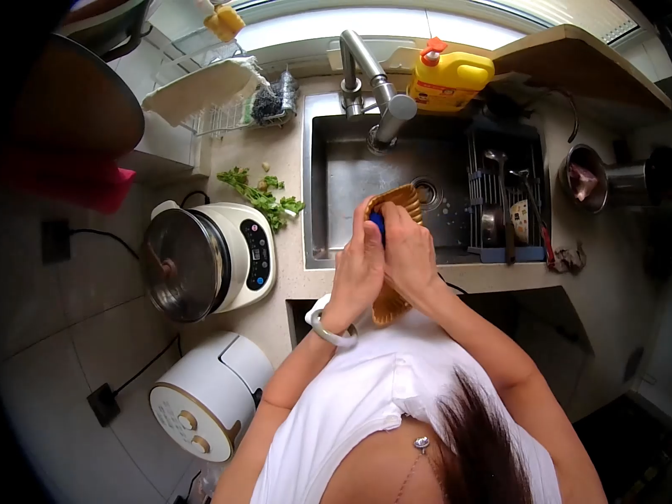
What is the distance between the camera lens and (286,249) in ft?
2.021

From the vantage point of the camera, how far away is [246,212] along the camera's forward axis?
57.1 centimetres

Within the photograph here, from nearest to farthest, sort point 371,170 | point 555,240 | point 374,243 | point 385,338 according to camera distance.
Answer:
1. point 374,243
2. point 385,338
3. point 555,240
4. point 371,170

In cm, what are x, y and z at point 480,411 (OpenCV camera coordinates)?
(12.3, 14.2, 16.9)

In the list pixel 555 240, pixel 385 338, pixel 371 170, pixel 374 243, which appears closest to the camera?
pixel 374 243

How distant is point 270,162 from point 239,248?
8.64 inches

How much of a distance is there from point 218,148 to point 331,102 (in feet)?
1.057

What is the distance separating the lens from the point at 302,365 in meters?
0.330

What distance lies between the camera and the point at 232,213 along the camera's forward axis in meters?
0.568

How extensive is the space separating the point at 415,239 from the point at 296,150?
1.397 feet

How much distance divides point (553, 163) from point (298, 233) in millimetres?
737

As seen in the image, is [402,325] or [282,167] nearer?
[402,325]

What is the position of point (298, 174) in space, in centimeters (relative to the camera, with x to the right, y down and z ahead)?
(-9.4, -18.6, 59.8)

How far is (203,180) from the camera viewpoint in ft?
1.950

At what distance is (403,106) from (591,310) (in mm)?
944

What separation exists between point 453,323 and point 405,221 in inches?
5.52

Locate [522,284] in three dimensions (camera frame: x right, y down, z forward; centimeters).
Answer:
(51.3, 8.5, 57.6)

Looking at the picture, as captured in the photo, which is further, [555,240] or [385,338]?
[555,240]

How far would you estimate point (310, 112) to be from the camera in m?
0.579

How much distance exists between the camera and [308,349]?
1.077 feet

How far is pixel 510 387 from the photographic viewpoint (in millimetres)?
256

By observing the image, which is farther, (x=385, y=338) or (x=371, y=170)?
(x=371, y=170)

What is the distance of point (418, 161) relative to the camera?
0.906 metres
